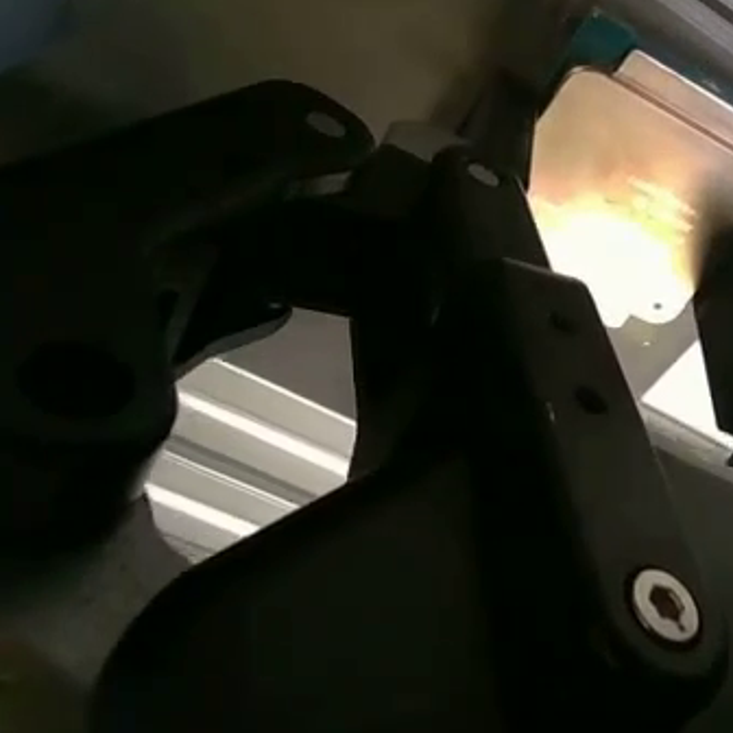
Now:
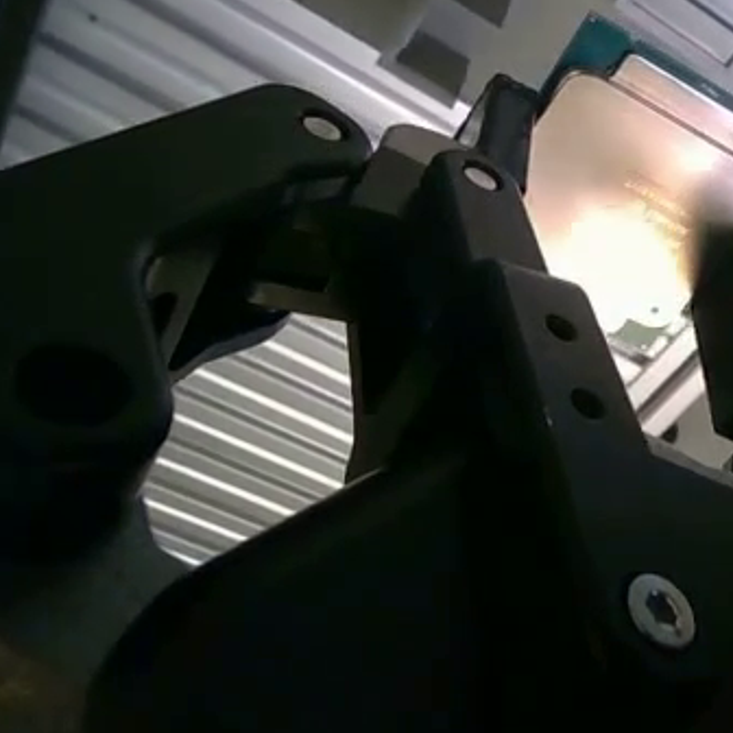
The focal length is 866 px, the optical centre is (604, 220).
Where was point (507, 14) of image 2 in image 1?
hidden
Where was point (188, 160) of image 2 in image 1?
on the gripper
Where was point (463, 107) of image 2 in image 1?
hidden
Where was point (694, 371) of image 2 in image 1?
hidden
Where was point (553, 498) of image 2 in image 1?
on the gripper
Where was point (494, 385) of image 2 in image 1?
on the gripper
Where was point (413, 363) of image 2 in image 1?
on the gripper
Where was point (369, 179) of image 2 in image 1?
on the gripper
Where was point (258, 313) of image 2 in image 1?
on the gripper
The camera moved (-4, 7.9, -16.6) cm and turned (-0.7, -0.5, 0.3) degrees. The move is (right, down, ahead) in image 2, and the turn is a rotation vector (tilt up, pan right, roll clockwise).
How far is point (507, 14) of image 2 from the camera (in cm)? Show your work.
Same point in image 1: hidden, so can't triangulate
Depth ≈ 34.9 cm
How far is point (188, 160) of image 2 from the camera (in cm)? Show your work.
Same point in image 1: it moves with the camera, so can't triangulate
Depth ≈ 8.9 cm
